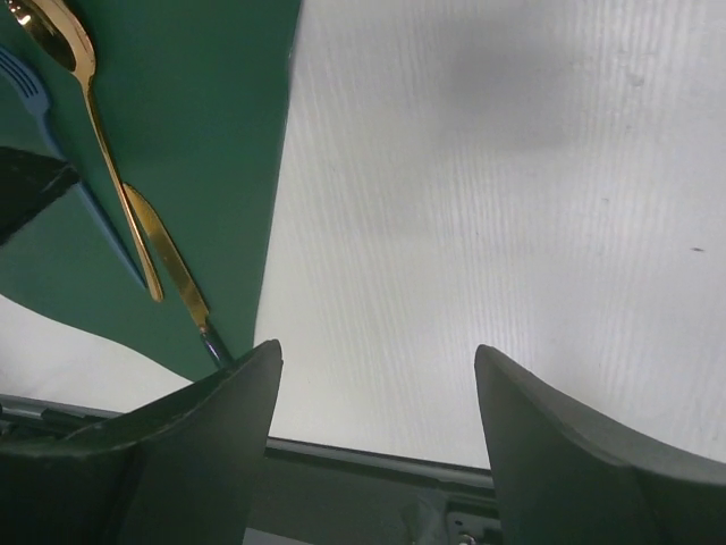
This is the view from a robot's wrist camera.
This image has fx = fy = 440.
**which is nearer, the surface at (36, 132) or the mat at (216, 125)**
The mat at (216, 125)

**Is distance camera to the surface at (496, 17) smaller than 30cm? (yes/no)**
Yes

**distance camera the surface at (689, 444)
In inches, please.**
10.3in

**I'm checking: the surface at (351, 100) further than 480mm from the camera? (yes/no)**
No

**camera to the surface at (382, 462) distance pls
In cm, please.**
35.7cm

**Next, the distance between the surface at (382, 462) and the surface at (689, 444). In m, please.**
0.209m

